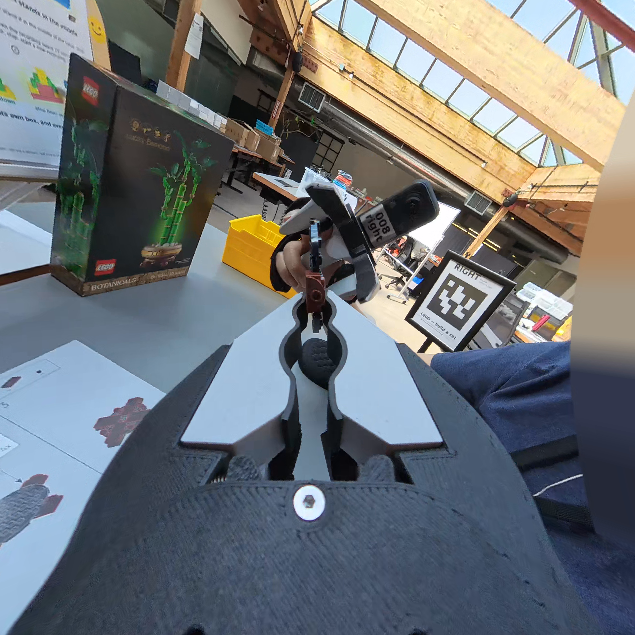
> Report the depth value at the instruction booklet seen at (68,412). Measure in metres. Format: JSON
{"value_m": 0.250}
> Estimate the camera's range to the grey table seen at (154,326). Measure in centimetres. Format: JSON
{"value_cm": 38.5}
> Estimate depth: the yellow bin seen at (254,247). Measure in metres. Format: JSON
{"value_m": 0.621}
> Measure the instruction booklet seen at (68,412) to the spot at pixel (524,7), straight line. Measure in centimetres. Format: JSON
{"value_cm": 657.7}
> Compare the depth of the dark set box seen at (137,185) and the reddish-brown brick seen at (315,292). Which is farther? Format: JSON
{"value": "dark set box"}
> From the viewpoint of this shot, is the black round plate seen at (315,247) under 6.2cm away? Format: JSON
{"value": false}
